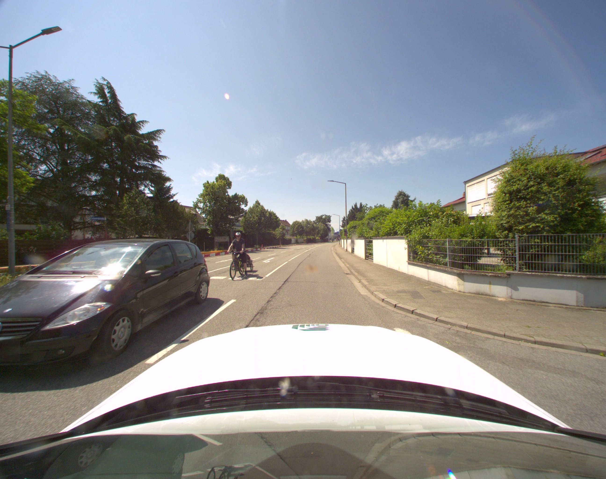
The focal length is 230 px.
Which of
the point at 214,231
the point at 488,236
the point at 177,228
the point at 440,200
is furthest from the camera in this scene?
the point at 214,231

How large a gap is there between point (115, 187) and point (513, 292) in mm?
33321

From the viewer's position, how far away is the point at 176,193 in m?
36.6

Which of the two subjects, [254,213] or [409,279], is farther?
[254,213]

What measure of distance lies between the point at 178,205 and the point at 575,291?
1353 inches

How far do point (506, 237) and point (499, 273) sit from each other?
38.6 inches

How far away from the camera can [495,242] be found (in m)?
6.31

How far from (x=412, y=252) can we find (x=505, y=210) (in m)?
3.64

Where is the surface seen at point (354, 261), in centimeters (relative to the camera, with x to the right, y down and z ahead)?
(316, 153, 1508)

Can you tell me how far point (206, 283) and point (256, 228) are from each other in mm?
37274

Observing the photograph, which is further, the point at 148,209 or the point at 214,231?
the point at 214,231

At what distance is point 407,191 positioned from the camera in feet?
173

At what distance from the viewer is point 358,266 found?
12.3 meters

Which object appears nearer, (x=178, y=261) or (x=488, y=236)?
(x=178, y=261)

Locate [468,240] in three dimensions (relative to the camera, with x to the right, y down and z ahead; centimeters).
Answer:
(447, 7, 628)

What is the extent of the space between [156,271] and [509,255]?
8.76 meters

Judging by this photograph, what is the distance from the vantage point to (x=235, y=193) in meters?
35.0

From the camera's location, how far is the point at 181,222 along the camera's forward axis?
29254mm

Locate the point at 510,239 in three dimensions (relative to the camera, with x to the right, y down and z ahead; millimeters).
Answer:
(5088, 26, 5670)

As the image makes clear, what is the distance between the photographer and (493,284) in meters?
5.60

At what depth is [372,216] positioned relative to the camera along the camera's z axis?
52.6 feet

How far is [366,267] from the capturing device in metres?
12.0

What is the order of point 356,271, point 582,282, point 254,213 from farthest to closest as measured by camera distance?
point 254,213 > point 356,271 > point 582,282
